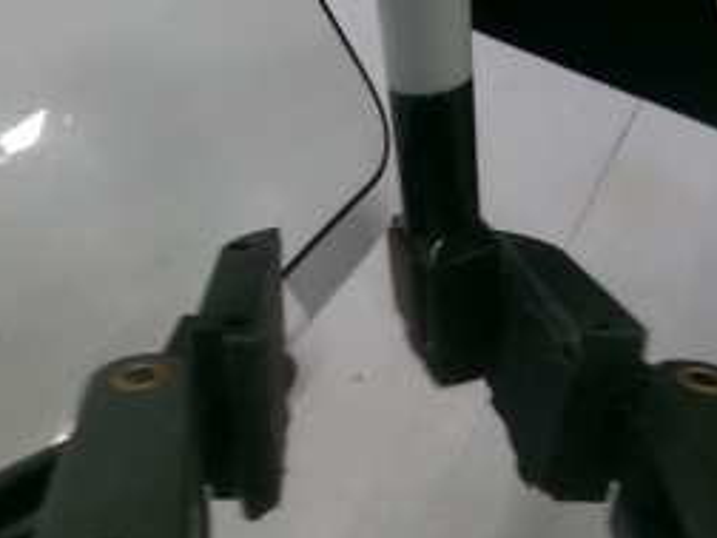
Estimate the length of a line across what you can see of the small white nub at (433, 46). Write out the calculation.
Physical span ≈ 1.3 cm
Endpoints: (385, 46), (470, 46)
Span in the image = 470 - 385 = 85 px
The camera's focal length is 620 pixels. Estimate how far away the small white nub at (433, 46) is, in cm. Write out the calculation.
Depth = focal length × physical span / span in the image = 620 × 1.3 / 85 = 9.5 cm
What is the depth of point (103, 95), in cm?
17.4
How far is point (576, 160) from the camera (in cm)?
35.2
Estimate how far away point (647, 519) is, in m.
0.07
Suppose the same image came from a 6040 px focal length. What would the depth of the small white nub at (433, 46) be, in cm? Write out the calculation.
Depth = focal length × physical span / span in the image = 6040 × 1.3 / 85 = 92.4 cm
